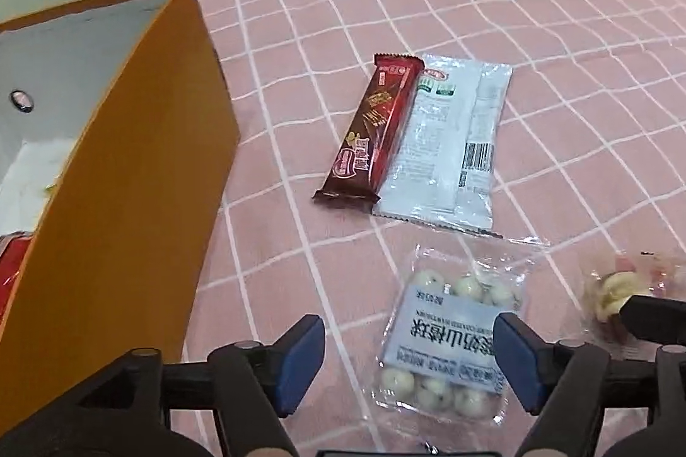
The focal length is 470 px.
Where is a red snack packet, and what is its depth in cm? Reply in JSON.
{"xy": [359, 170], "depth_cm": 25.5}
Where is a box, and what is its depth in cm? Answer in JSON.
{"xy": [120, 210], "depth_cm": 15.7}
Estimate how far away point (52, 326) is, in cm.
11.3
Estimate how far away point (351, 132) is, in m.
0.272
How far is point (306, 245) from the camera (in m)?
0.241
